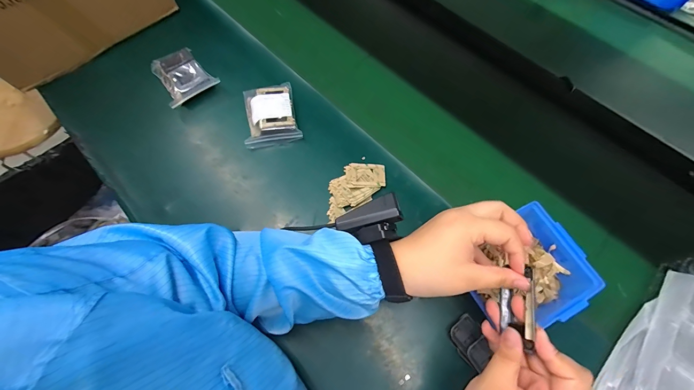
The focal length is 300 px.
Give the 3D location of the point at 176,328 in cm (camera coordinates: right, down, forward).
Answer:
(-11.5, 9.0, 20.2)

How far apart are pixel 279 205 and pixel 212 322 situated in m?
0.232

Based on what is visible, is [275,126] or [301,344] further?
[275,126]

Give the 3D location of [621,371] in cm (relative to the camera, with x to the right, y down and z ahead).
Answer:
(32.1, 20.7, 35.1)

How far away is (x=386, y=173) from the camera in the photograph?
0.460 m

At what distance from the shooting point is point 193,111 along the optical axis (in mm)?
513

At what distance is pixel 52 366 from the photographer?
14.6cm

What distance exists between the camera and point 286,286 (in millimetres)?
290

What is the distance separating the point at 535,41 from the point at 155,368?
0.909m

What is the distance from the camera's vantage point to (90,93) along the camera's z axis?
55.1 centimetres

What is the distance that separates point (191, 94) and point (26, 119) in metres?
0.831

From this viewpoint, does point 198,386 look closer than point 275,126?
Yes

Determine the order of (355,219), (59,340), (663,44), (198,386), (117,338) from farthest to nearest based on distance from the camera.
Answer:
(663,44)
(355,219)
(198,386)
(117,338)
(59,340)

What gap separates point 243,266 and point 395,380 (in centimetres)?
23.0

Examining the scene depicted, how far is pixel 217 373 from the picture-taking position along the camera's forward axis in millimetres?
228

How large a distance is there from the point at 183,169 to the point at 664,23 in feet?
3.228

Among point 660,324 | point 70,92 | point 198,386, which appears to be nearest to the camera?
point 198,386

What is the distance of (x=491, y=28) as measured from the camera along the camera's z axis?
765 millimetres

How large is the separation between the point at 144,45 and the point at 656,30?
3.555 feet

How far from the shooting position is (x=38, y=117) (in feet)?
3.067

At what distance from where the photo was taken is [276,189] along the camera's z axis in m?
0.463

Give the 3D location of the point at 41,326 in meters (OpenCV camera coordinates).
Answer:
(-0.151, 0.065, 0.148)

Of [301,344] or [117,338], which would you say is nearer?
[117,338]
